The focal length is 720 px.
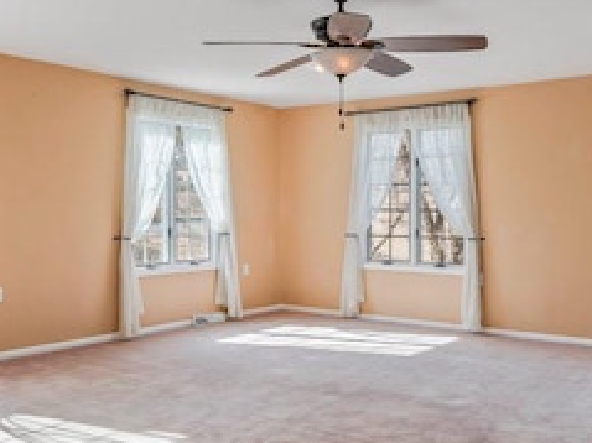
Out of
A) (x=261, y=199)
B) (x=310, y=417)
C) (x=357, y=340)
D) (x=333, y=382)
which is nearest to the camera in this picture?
(x=310, y=417)

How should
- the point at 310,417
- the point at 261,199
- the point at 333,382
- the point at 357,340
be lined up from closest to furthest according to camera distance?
1. the point at 310,417
2. the point at 333,382
3. the point at 357,340
4. the point at 261,199

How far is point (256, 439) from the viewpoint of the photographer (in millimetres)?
4091

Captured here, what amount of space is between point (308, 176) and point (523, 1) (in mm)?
4624

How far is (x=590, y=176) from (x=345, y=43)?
3.82 meters

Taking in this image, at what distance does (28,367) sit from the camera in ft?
19.0

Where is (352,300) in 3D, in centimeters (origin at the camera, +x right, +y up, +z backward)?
(65, -91, -846)

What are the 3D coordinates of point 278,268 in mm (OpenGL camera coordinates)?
(-232, -586, -9212)

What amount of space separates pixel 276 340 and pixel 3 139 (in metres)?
3.13

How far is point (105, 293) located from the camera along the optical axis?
22.9 ft

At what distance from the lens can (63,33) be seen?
17.6 feet

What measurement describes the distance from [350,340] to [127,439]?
11.2 feet

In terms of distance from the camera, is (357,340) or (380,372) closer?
(380,372)

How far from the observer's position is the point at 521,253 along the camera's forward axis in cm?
740

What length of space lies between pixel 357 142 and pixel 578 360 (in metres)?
3.39

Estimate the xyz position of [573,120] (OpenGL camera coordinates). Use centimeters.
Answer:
(267, 99, -707)

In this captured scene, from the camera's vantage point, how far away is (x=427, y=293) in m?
8.08

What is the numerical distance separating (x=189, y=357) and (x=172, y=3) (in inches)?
120

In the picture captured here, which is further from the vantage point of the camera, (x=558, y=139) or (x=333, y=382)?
(x=558, y=139)

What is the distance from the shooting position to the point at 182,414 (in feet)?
14.9

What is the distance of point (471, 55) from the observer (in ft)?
19.7

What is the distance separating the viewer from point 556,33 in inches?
212

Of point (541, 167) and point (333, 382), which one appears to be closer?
point (333, 382)
